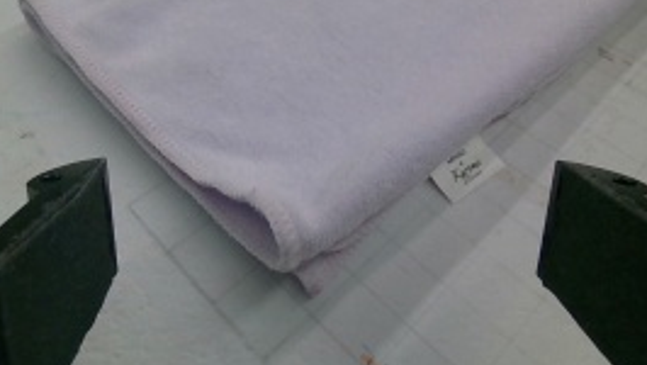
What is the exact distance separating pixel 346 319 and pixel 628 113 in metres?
0.152

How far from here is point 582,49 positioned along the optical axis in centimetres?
24.4

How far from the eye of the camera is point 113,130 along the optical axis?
0.198m

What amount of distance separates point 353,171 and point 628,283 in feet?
0.326

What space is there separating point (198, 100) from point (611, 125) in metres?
0.166

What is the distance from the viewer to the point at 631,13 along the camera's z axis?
0.269 meters

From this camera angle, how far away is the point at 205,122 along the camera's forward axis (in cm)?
19.0

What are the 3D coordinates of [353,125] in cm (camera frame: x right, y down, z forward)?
(1.1, -2.1, 19.5)

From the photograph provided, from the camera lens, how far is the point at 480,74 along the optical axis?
8.40 inches

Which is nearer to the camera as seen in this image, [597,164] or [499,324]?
[499,324]

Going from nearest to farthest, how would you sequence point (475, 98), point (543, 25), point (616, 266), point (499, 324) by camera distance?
point (616, 266) < point (499, 324) < point (475, 98) < point (543, 25)

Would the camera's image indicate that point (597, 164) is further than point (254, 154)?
Yes

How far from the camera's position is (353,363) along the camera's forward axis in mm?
159

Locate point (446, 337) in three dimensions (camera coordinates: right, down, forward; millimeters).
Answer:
(37, 47, 167)

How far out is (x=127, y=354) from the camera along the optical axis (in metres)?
0.152

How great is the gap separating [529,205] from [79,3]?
20.0 cm

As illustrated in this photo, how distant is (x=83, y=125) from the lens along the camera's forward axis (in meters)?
0.198

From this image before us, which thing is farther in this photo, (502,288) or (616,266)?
(502,288)

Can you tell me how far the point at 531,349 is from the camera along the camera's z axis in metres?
0.167

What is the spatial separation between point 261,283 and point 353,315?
3.1cm

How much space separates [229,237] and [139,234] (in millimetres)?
30

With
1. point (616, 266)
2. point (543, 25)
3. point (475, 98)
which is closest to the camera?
point (616, 266)

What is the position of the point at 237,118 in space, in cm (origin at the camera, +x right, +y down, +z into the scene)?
(-3.2, -2.4, 19.4)
